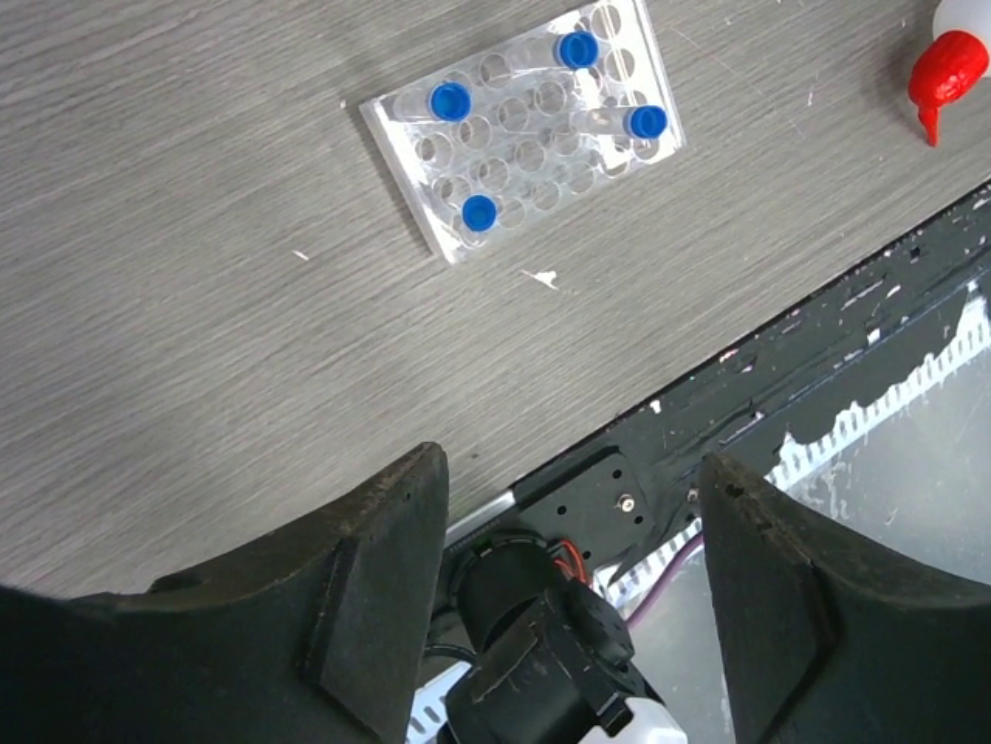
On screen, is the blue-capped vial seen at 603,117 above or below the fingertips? The blue-capped vial seen at 603,117 appears above the fingertips in the image.
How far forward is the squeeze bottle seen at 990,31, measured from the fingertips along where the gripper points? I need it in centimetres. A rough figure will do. 30 centimeters ahead.
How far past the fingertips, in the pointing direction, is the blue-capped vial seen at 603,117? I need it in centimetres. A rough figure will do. 22 centimeters or so.
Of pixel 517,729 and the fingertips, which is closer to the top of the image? The fingertips are nearer the top of the image than pixel 517,729.
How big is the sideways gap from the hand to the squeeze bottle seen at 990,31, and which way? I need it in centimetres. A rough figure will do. That's 23 centimeters to the right.
